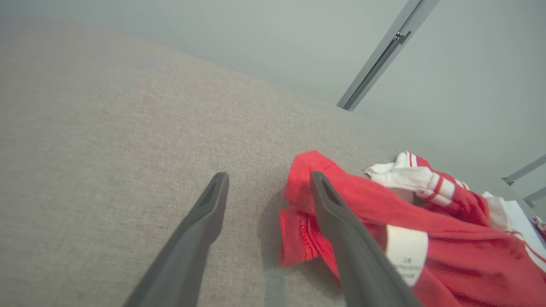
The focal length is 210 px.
From where the picture was taken, the point at (282, 61) is about 57.4 centimetres away.
The direct distance between the point at (444, 161) and the point at (256, 245) works out to 44.2 centimetres.
Of the point at (193, 93) and the point at (355, 60), the more distant from the viewpoint is the point at (355, 60).
Out of the point at (292, 39) and the point at (256, 245), closest to the camera is the point at (256, 245).
The point at (444, 161) has a depth from the camera of 40.5 centimetres.
The point at (312, 276) appears at a camera distance of 14.4 centimetres.
The 3D distance between the point at (193, 93) and the point at (282, 61) comes to 41.9 centimetres.
